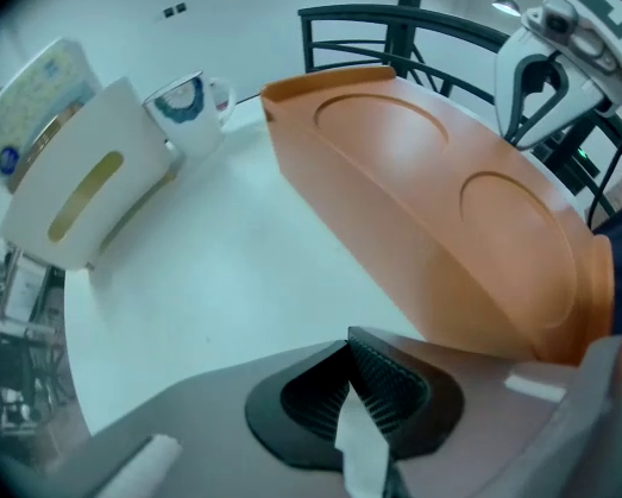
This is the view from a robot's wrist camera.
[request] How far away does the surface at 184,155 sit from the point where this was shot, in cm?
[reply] approx. 19.6 centimetres
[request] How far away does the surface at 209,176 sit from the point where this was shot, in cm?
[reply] approx. 18.4 centimetres
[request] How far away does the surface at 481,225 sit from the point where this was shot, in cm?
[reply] approx. 5.3 centimetres
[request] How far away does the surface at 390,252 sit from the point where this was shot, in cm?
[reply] approx. 8.2 centimetres
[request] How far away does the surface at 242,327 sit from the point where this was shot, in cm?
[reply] approx. 11.8 centimetres
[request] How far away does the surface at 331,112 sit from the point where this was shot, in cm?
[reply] approx. 9.3 centimetres
